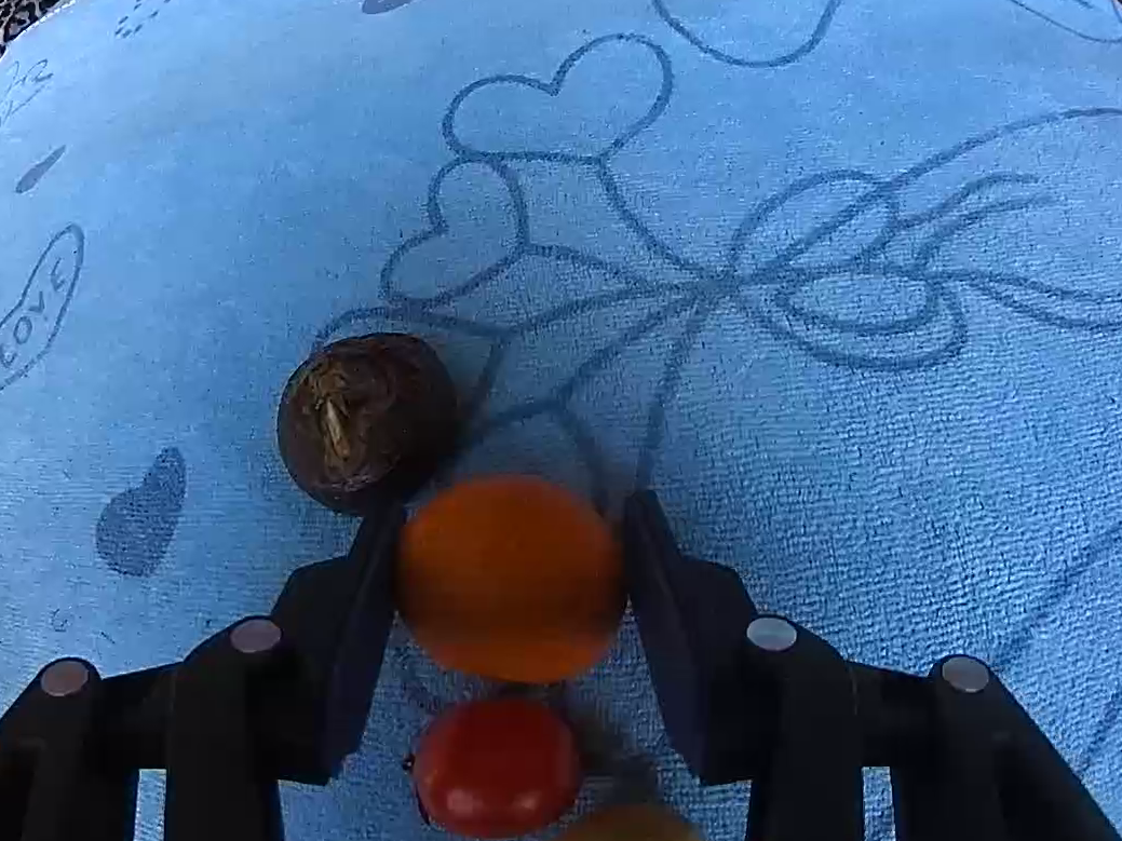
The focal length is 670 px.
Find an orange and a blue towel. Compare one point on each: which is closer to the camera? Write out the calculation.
Orange: pixel (508, 575), depth ~ 9.4 cm
Blue towel: pixel (845, 165), depth ~ 16.5 cm
Depths: 9.4 < 16.5
Answer: orange
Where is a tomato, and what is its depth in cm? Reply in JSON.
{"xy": [497, 767], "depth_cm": 8.8}
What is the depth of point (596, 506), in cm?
12.9
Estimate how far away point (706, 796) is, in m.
0.092
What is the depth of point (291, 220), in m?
0.202
